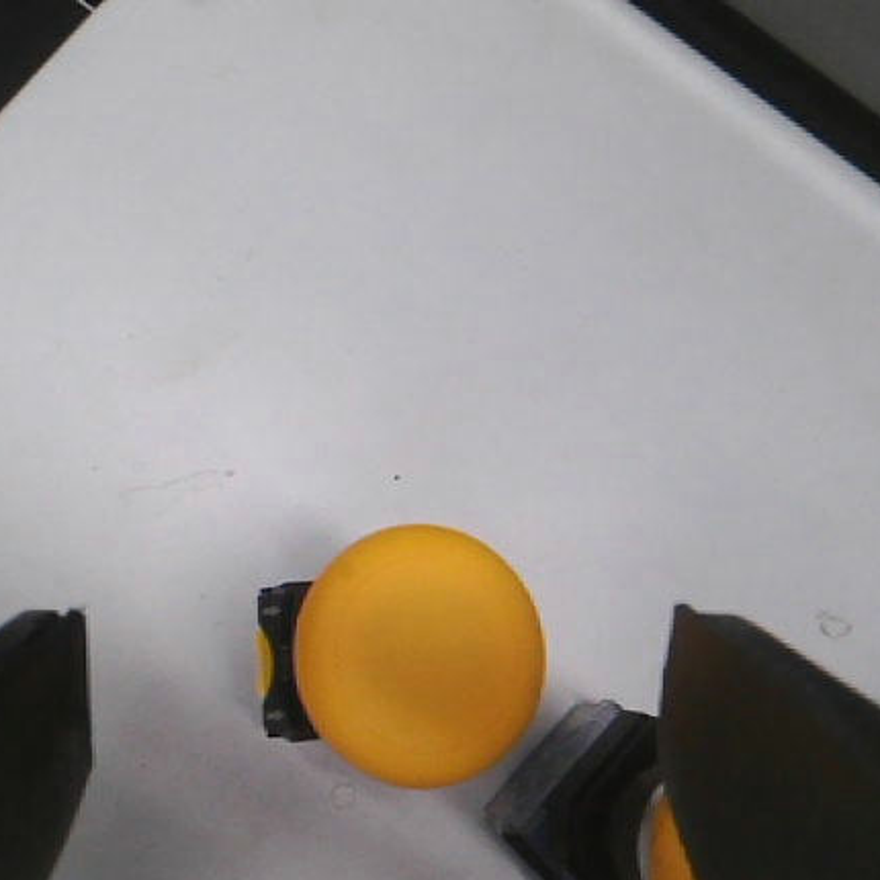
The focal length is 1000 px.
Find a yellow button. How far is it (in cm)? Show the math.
Position in the image: (420, 655)
Edges: (402, 526), (402, 786)
Size in the image = 786 − 526 = 260 px
Real size ≈ 3.8 cm
Distance = focal length × real size ÷ size in the image = 1000 × 3.8 ÷ 260 = 14.6 cm
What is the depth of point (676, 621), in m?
0.118
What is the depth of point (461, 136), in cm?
25.9
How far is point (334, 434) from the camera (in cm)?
23.2
